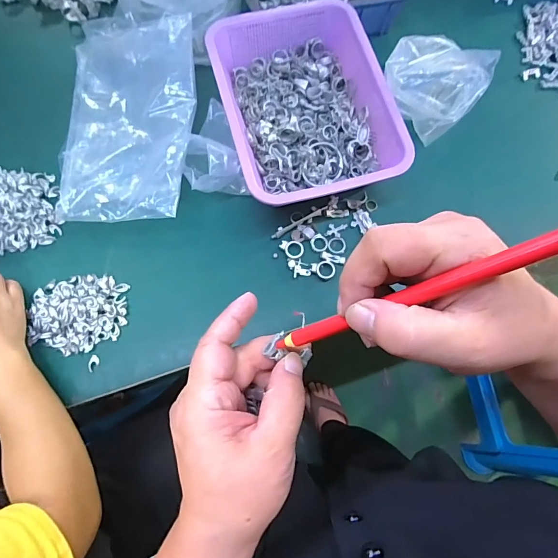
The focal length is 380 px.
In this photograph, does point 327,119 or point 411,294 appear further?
point 327,119

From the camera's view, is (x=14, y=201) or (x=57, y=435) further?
(x=14, y=201)

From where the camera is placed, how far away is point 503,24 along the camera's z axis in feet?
2.108

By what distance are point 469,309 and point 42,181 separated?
23.18 inches

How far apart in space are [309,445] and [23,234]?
0.913m

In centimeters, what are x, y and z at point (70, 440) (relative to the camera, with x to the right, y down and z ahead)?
(-22.9, 17.8, 41.7)

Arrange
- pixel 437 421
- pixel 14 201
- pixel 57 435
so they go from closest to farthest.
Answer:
pixel 57 435 → pixel 14 201 → pixel 437 421

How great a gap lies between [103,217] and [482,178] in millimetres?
549

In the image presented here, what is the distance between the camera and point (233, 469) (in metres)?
0.184

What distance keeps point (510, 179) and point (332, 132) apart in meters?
0.284

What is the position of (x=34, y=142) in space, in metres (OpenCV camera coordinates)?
(-0.368, -0.205, 0.567)

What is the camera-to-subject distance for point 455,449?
44.73 inches

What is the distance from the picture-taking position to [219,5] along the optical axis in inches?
21.66

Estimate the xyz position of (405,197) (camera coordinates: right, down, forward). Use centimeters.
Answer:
(18.9, -12.2, 56.8)

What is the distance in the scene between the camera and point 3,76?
598 mm

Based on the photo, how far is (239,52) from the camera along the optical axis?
57.3 centimetres

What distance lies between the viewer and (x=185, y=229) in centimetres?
54.1

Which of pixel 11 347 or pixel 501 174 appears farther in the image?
pixel 501 174

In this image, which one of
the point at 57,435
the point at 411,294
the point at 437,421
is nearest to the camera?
the point at 411,294

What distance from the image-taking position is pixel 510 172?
0.581 metres

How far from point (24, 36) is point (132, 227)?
395 mm

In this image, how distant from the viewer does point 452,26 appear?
653mm

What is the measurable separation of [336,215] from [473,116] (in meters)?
0.273
